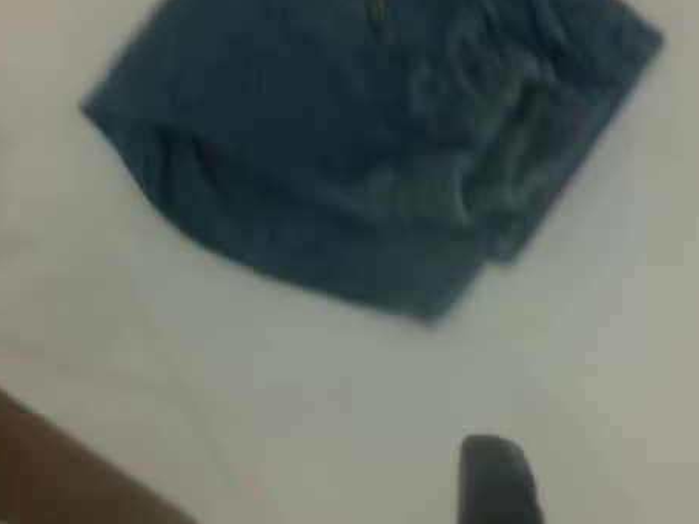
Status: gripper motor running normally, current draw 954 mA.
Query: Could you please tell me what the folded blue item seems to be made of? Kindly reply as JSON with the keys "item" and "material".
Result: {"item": "folded blue item", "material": "fabric, possibly denim"}
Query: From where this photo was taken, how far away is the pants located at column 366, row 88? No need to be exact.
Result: About 0.58 metres.
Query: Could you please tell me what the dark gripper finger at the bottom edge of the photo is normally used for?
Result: It is normally used for grasping and holding objects.
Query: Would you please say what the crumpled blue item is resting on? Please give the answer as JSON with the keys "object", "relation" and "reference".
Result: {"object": "crumpled blue item", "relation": "on", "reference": "pale surface"}
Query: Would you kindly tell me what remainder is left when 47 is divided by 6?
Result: The remainder is 5.
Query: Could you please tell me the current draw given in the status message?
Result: The current draw is 954 mA.
